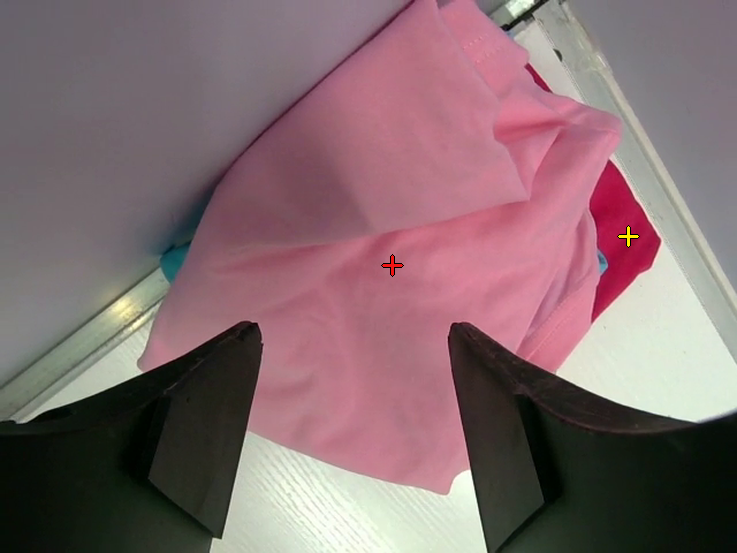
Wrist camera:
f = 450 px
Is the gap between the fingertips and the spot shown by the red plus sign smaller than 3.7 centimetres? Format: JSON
{"value": false}

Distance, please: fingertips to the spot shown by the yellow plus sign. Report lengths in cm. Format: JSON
{"value_cm": 26.4}

